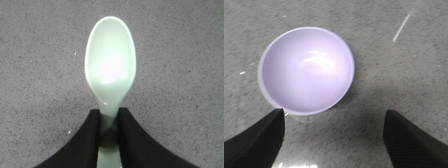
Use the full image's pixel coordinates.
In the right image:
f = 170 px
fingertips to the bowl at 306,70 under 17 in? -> yes
